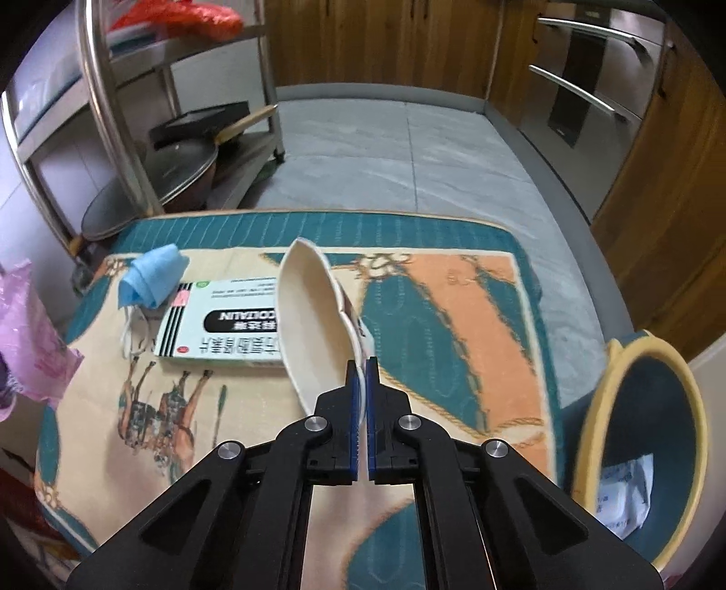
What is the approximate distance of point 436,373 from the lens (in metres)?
0.188

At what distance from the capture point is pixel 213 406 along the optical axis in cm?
17.1

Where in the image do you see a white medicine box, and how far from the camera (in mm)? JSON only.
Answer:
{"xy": [218, 322], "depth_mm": 188}

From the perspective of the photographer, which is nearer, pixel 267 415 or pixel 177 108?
pixel 267 415

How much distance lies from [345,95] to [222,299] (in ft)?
4.849

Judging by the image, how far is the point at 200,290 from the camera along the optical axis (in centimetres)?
20.3

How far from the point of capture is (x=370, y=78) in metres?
1.102

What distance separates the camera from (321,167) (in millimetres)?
767

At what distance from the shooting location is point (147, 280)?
166 mm

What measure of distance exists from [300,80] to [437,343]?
61.70 inches

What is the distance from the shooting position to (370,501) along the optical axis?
14.0 cm

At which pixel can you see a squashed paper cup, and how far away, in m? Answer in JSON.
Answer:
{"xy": [313, 317], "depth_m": 0.129}

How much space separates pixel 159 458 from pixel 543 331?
1.066ft

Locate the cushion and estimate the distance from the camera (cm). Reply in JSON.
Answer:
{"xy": [453, 317], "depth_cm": 21.2}

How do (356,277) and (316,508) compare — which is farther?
(356,277)

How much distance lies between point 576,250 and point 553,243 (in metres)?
0.070

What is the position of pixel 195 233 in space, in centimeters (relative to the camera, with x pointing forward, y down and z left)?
(26.4, -7.5, 18.8)

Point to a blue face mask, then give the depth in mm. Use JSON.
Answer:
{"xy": [151, 277], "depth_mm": 170}

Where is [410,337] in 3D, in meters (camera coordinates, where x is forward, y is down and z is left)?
(0.204, 0.028, -0.035)

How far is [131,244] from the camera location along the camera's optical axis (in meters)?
0.253

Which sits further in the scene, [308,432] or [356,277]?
[356,277]

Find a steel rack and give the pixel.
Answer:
(113, 113)
